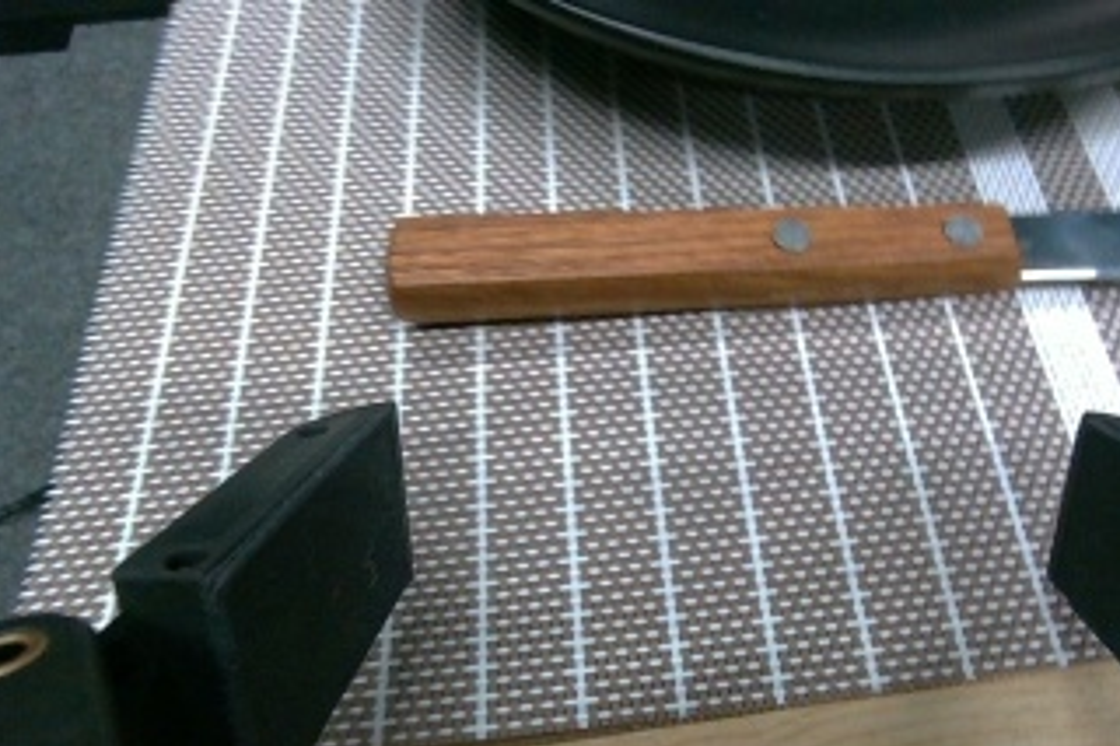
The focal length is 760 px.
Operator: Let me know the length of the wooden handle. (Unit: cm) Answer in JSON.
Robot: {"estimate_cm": 9.7}
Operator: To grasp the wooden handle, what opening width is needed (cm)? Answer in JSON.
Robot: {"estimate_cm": 1.5}
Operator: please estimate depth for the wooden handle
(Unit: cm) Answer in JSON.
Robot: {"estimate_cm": 11.5}
